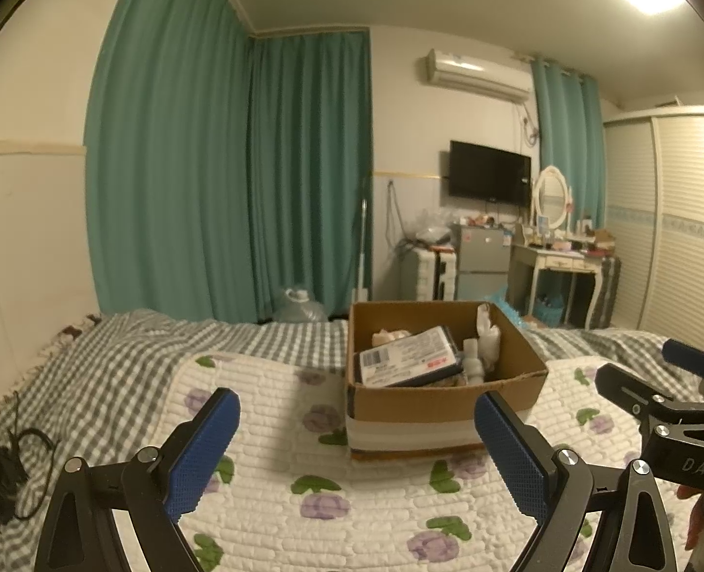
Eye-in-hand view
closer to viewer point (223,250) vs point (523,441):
Point (523,441)
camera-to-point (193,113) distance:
108.0 cm
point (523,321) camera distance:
153.0 cm
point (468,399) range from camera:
22.3 cm
